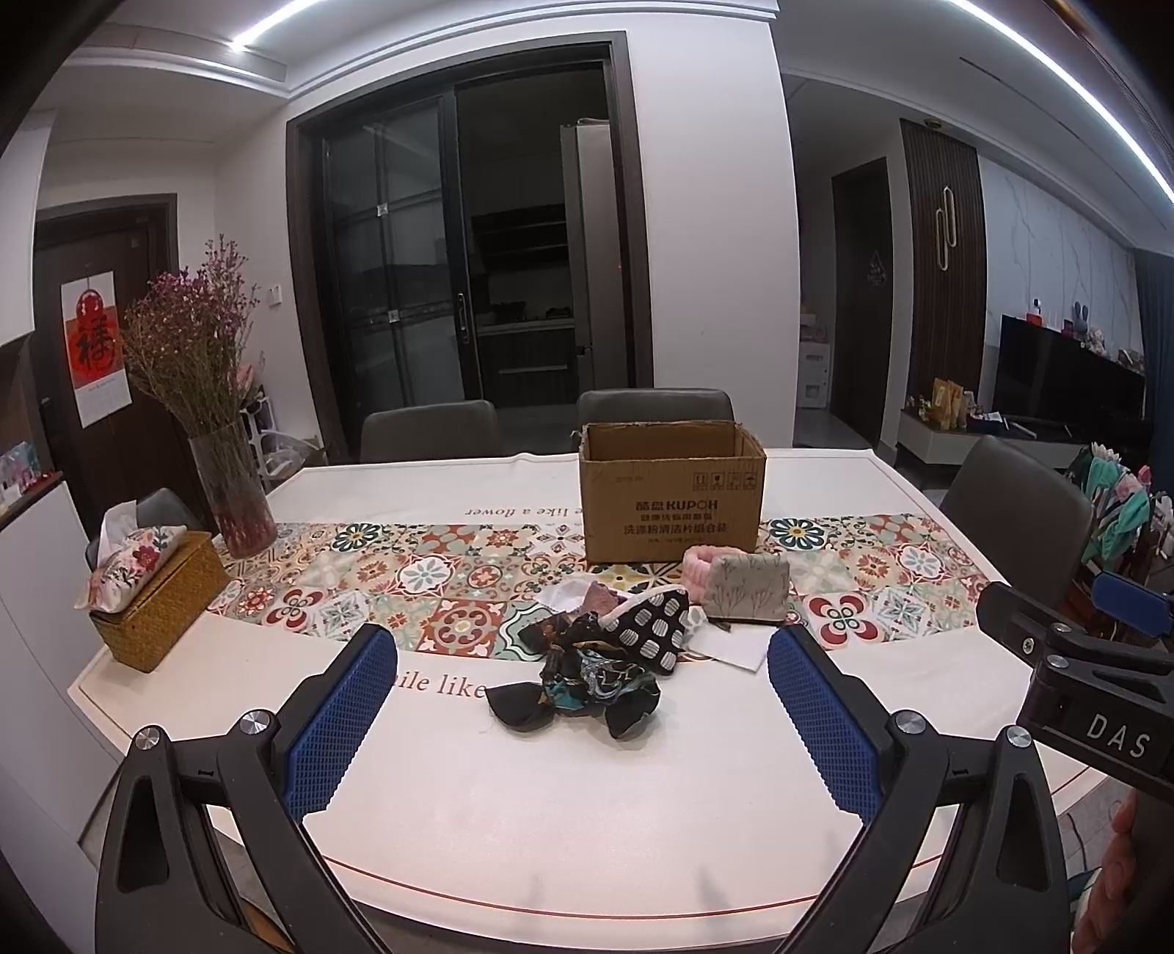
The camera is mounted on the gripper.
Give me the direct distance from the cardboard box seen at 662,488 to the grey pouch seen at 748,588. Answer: 15.9 cm
